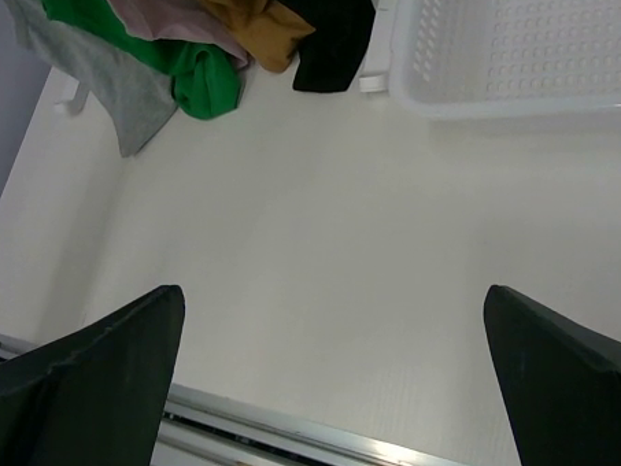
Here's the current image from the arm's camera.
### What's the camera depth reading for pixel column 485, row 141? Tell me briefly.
Maybe 461 millimeters.

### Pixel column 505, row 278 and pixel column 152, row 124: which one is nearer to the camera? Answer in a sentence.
It's pixel column 505, row 278.

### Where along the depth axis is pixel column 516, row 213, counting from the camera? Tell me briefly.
Approximately 428 millimeters.

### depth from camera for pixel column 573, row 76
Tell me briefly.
435 millimeters.

